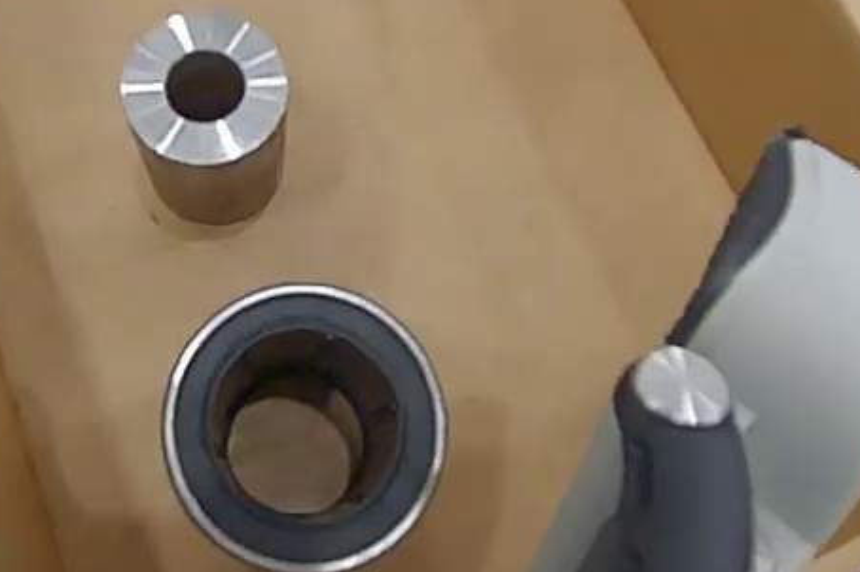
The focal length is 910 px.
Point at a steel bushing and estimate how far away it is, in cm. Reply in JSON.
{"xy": [205, 88], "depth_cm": 21.2}
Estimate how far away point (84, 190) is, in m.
0.244
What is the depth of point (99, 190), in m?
0.244
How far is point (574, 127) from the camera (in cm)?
25.2
